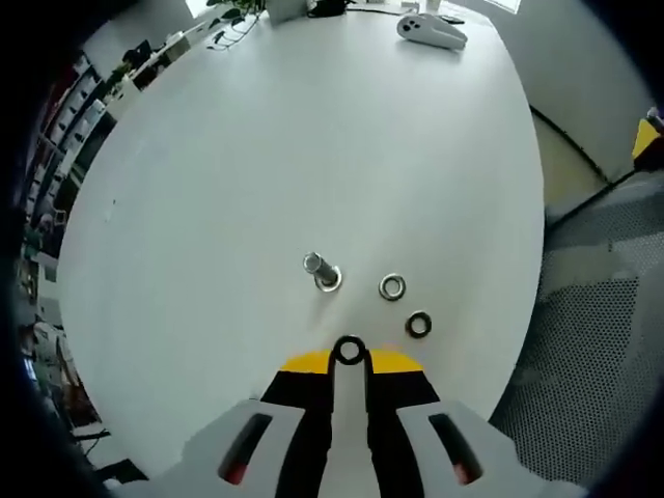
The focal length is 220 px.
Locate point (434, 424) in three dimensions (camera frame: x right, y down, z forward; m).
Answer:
(0.029, 0.056, 0.051)

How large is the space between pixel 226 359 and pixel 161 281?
0.375ft

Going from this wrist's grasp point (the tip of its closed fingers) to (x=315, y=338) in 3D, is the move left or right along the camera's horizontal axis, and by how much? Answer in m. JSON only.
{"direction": "left", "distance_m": 0.019}

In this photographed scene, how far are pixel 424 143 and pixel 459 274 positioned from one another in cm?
12.8

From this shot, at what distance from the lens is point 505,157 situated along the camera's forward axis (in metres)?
0.179

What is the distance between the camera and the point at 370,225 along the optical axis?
0.169 metres

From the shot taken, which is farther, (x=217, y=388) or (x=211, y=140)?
(x=211, y=140)

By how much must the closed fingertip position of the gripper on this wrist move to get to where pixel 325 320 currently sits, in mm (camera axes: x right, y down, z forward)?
(-12, -2, 30)

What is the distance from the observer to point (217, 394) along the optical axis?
142mm

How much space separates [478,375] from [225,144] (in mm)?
342

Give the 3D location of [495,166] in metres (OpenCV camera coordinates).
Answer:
(0.155, -0.091, 0.176)

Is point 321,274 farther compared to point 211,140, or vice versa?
point 211,140

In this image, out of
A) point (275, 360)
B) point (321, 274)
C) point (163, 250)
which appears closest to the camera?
point (321, 274)

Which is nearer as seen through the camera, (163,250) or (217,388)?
(217,388)

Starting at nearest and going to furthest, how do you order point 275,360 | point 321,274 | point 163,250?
point 321,274 < point 275,360 < point 163,250

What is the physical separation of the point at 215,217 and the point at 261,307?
3.93 inches

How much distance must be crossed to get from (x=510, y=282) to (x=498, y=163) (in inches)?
4.95

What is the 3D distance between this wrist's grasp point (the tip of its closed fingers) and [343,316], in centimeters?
3.0

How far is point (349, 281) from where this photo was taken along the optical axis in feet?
0.525

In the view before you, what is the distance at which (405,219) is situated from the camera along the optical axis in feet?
0.553

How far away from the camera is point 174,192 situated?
0.196 m

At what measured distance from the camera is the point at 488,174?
0.174 meters

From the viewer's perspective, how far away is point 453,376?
13.6cm

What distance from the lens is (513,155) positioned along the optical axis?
7.07 inches

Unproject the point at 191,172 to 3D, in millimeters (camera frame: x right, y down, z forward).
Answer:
(-183, -96, 201)

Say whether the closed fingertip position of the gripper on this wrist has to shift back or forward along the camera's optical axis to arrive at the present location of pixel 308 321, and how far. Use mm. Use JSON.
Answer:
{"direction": "forward", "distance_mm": 31}

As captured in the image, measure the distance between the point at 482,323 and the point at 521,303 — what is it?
0.046 meters
